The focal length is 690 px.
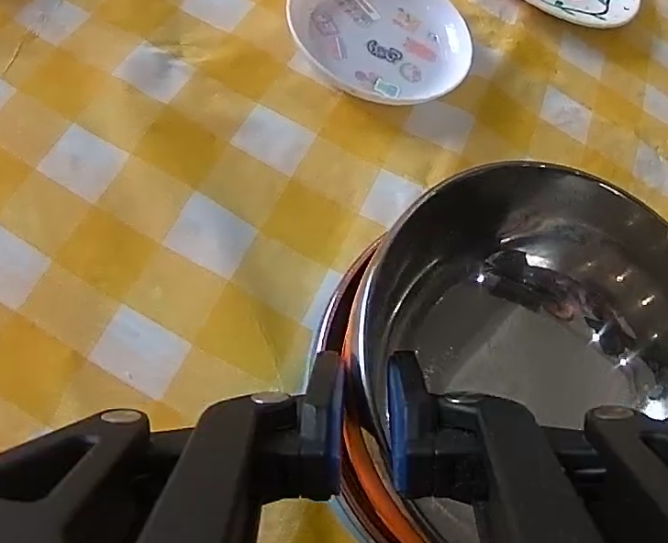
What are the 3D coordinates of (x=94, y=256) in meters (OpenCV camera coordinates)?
(-0.092, -0.004, 0.253)

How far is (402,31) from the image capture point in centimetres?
34.1

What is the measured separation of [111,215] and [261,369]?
8.5cm

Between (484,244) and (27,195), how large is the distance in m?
0.179

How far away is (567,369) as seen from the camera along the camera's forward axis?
0.194m

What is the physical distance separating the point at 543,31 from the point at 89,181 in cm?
27.4

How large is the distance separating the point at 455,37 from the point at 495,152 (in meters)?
0.067

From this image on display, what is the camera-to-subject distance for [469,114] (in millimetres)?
334

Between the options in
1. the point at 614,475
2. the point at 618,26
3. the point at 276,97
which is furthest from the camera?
the point at 618,26

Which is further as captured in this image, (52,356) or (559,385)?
(52,356)

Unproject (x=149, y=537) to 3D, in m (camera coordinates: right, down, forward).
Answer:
(-0.020, 0.029, 0.068)

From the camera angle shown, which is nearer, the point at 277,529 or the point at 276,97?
the point at 277,529

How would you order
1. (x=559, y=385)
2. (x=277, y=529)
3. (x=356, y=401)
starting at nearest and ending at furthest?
(x=356, y=401)
(x=559, y=385)
(x=277, y=529)

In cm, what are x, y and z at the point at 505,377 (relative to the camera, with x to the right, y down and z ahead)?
(4.8, 3.0, 18.9)

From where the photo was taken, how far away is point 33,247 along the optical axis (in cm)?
24.7

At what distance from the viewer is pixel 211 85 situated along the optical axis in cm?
29.8

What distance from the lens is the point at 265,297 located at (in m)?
0.265

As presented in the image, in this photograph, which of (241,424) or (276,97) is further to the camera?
(276,97)

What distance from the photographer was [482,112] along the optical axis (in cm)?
33.7

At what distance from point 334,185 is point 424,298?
0.406 ft

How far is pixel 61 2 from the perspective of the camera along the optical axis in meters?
0.294

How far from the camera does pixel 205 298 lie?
259mm

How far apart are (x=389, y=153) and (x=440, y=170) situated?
2.6cm
